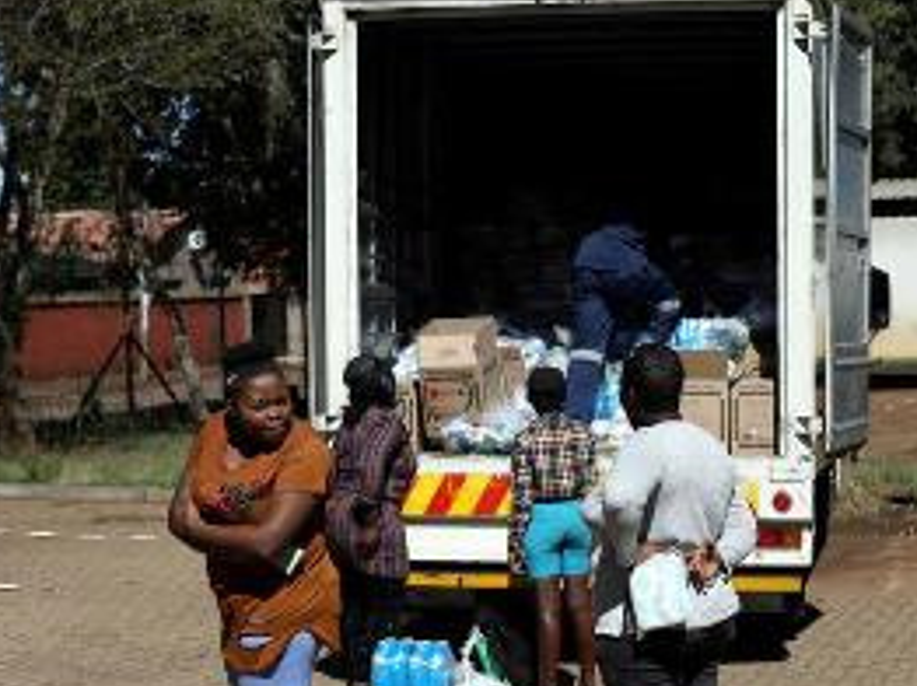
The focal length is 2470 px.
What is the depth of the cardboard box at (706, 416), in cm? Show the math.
Opposite edges: (718, 382), (719, 442)
True span ≈ 29.7 cm
Span in pixels = √((719 − 718)² + (442 − 382)²) = 60 px
Depth = focal length × true span / span in pixels = 2470 × 29.7 / 60 = 1222.7 cm
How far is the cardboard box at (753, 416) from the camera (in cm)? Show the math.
Opposite edges: (752, 377), (753, 451)
True span ≈ 36.5 cm
Span in pixels = √((753 − 752)² + (451 − 377)²) = 74 px
Depth = focal length × true span / span in pixels = 2470 × 36.5 / 74 = 1218.3 cm
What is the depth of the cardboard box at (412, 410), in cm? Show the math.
Opposite edges: (410, 381), (418, 450)
True span ≈ 34.9 cm
Span in pixels = √((418 − 410)² + (450 − 381)²) = 69 px
Depth = focal length × true span / span in pixels = 2470 × 34.9 / 69 = 1249.3 cm
